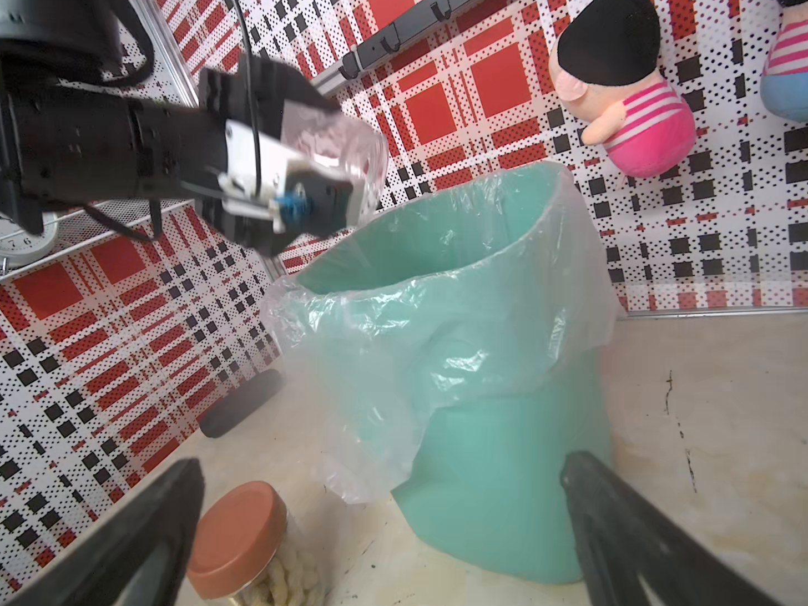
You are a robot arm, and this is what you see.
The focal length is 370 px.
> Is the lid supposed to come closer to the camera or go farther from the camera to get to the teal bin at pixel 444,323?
closer
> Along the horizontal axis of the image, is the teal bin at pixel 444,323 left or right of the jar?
right
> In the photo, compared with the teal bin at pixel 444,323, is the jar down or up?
down
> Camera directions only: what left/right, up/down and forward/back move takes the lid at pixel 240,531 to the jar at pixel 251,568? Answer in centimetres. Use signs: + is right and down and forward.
(1.5, 1.6, -1.6)
